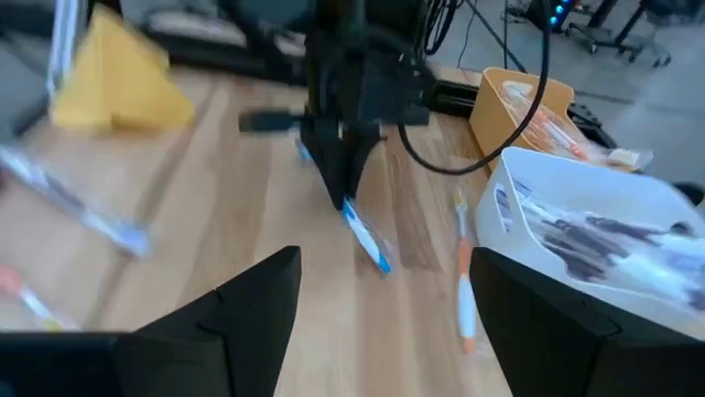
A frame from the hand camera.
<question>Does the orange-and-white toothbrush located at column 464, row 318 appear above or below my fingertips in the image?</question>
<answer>below</answer>
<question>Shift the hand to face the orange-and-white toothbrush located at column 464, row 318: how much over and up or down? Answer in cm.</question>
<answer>right by 8.3 centimeters / down by 14.2 centimeters</answer>
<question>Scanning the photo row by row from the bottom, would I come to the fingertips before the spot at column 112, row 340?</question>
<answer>no</answer>
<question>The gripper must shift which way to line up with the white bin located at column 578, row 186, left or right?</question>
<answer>right</answer>
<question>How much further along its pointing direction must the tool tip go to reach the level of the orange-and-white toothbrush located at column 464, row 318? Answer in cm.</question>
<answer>15.1 centimeters</answer>
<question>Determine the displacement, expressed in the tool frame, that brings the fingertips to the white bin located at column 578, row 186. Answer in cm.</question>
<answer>right by 22.8 centimeters / down by 6.3 centimeters / forward by 26.1 centimeters</answer>
